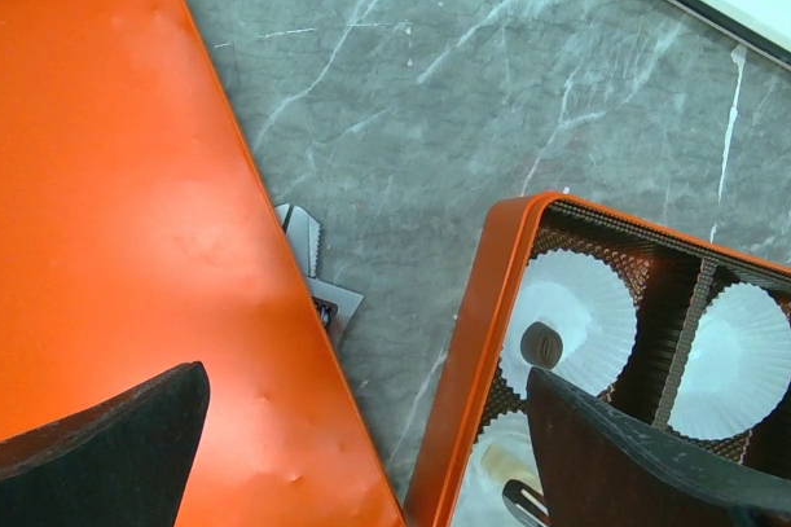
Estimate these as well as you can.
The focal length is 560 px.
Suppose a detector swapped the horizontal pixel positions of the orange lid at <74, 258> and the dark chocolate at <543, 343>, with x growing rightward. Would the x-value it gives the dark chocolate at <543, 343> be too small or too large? too small
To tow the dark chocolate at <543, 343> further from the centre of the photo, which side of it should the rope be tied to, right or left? right
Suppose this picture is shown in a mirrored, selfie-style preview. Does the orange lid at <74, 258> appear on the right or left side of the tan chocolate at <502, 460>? right
